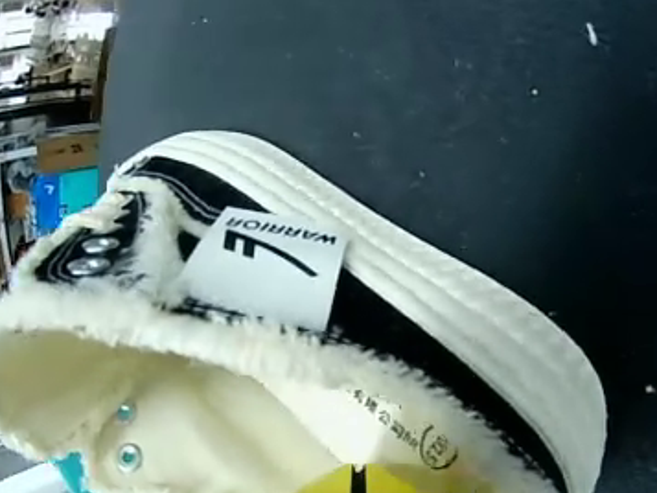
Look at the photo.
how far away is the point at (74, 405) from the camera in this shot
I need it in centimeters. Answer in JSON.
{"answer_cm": 9.7}
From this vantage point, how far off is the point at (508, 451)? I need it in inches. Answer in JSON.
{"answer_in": 2.2}
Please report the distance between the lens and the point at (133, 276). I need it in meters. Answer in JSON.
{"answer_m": 0.077}
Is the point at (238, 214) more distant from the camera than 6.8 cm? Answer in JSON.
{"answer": true}
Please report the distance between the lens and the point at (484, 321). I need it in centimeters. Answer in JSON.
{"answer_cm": 8.5}
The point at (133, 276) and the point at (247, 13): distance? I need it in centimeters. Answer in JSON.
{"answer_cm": 15.0}
